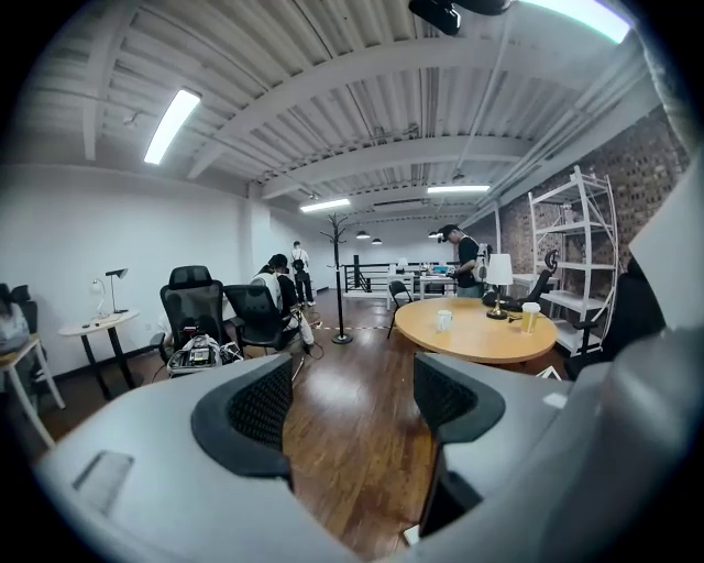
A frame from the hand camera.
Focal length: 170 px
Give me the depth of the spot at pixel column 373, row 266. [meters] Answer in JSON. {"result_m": 4.51}
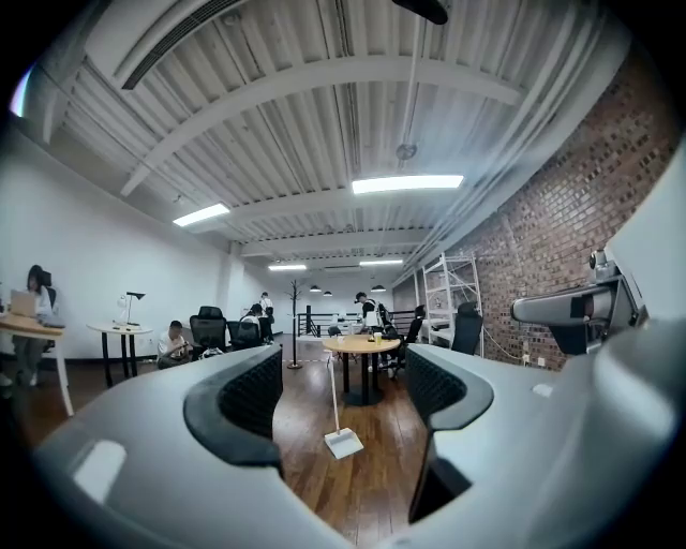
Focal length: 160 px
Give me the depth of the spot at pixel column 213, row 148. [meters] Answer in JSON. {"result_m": 1.32}
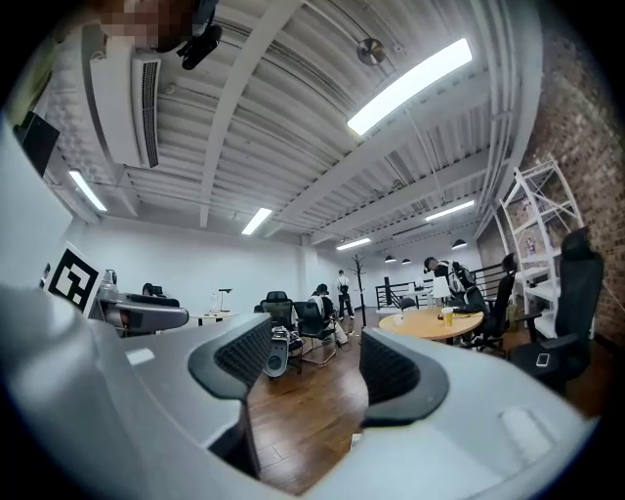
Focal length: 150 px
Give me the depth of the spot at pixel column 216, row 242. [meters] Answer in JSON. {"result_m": 3.10}
